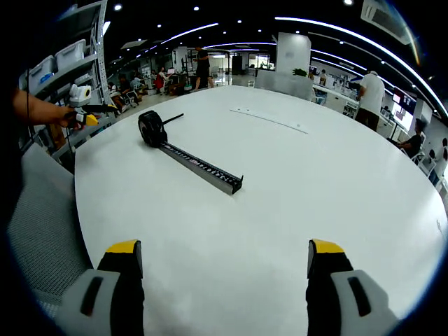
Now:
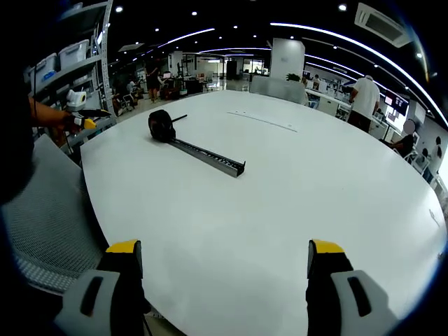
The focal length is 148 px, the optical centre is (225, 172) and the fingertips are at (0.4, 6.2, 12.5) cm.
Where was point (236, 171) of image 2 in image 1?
[231, 187]
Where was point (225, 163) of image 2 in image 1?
[220, 176]
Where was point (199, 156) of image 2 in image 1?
[191, 166]
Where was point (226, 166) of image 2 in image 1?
[220, 180]
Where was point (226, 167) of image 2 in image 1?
[220, 182]
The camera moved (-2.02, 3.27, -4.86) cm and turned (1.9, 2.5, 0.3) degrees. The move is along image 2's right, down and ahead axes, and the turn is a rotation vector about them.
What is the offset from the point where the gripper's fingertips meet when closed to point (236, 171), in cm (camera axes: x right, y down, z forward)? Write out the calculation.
In image 1: (231, 187)
Lens distortion: small
With the camera's turn undone = (231, 187) rotated by (-1.9, -2.5, -0.3) degrees = (225, 192)
Parallax in y = 192 - 171 = 21 px
Pixels from centre = 192 - 172 = 20 px
Depth = (focal length * move down - pixels from centre * move ahead) / parallax = (148 * 3.27 - 20 * (-4.86)) / 21 = (483.96 - (-97.2)) / 21 = 581.16 / 21 = 27.7 cm
Right of the camera = (x - centre x) * depth / focal length = (236 - 225) * 27.7 / 148 = 2.1 cm
Down from the camera = (y - centre y) * depth / focal length = (171 - 172) * 27.7 / 148 = -0.2 cm
From the fingertips = (right, down, depth) - fingertips = (2.1, -0.2, 27.7) - (0.4, 6.2, 12.5) = (1.7, -6.4, 15.2) cm
Between the fingers? no
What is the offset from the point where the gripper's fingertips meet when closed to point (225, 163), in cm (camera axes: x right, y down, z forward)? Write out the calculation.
In image 1: (220, 176)
Lens distortion: small
With the camera's turn undone = (220, 176) rotated by (-1.9, -2.5, -0.3) degrees = (214, 181)
Parallax in y = 181 - 163 = 18 px
Pixels from centre = 181 - 172 = 9 px
Depth = (focal length * move down - pixels from centre * move ahead) / parallax = (148 * 3.27 - 9 * (-4.86)) / 18 = (483.96 - (-43.74)) / 18 = 527.7 / 18 = 29.3 cm
Right of the camera = (x - centre x) * depth / focal length = (225 - 225) * 29.3 / 148 = 0.0 cm
Down from the camera = (y - centre y) * depth / focal length = (163 - 172) * 29.3 / 148 = -1.8 cm
From the fingertips = (right, down, depth) - fingertips = (0.0, -1.8, 29.3) - (0.4, 6.2, 12.5) = (-0.4, -8.0, 16.8) cm
Between the fingers? no
